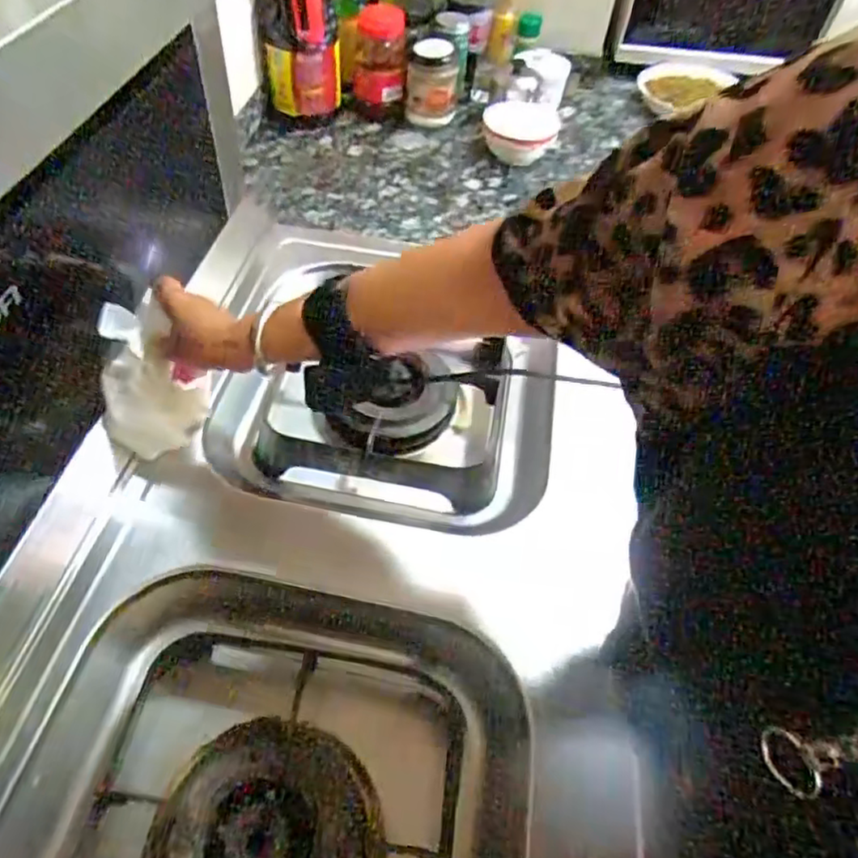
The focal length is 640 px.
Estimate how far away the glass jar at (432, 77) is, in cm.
110.1
